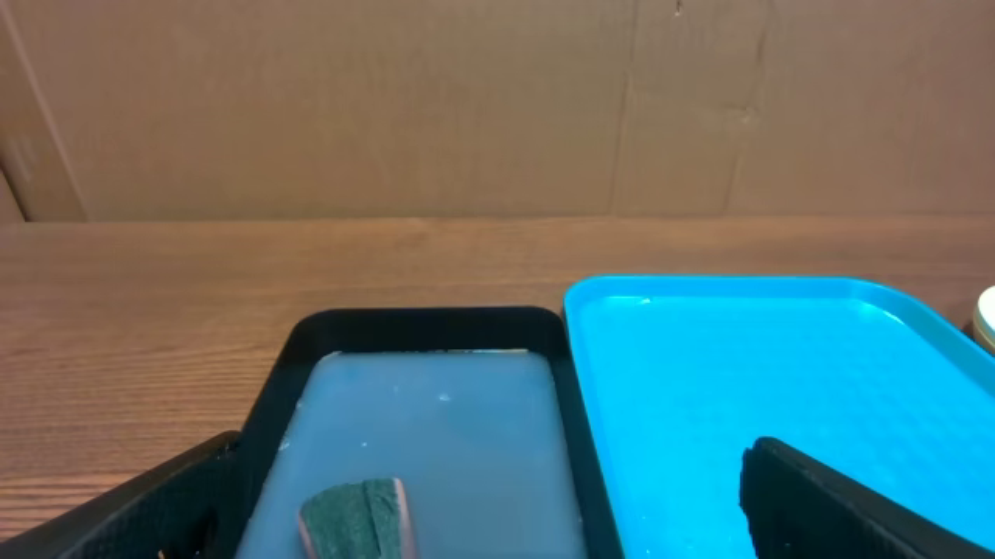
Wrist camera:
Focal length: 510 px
<question>How far is the sponge from the end of the gripper fingers? [inches] A rough figure will do. Just the number.</question>
<answer>7</answer>
<question>How far is the tray at x=816, y=362 from the end of the gripper fingers? [inches] A rough figure will do. Just the number.</question>
<answer>14</answer>
